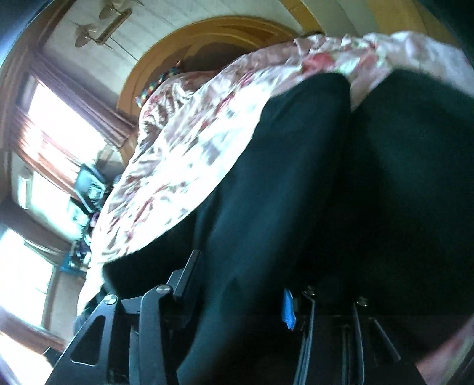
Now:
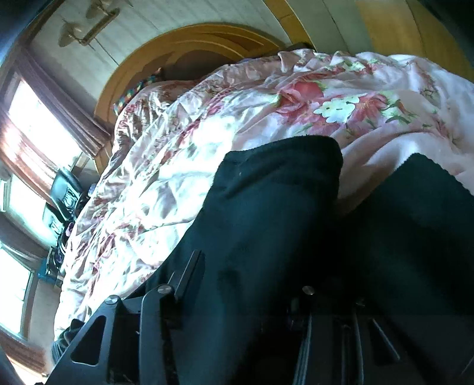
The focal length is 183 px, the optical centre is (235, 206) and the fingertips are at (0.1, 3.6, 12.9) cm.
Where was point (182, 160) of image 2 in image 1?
[224, 121]
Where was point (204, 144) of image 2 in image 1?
[242, 107]
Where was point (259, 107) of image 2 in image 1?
[286, 74]
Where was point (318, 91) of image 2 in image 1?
[331, 61]
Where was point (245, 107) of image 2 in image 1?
[275, 76]
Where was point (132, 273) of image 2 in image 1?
[174, 222]
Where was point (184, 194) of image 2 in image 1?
[228, 144]
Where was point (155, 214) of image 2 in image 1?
[200, 165]
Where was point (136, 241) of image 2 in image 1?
[180, 193]
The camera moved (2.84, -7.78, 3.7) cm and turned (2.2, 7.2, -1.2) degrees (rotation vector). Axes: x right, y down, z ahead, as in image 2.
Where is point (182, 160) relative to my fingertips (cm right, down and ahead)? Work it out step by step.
Match in image 1: (224, 121)
Lens distortion: too large to triangulate
Depth by eye ≈ 31.1 cm
Right of the camera ≈ -9.4 cm
Down from the camera ≈ -8.2 cm
From the fingertips = (right, down, depth) − fingertips = (-9.4, -8.2, 31.1) − (0.1, 3.6, 12.9) = (-9.5, -11.8, 18.2) cm
Between the fingers? no
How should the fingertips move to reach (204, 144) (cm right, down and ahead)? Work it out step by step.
Match in image 1: (242, 107)
Lens distortion: too large to triangulate
Depth by eye ≈ 28.7 cm
Right of the camera ≈ -5.1 cm
Down from the camera ≈ -10.3 cm
From the fingertips = (right, down, depth) − fingertips = (-5.1, -10.3, 28.7) − (0.1, 3.6, 12.9) = (-5.2, -13.9, 15.8) cm
Between the fingers? no
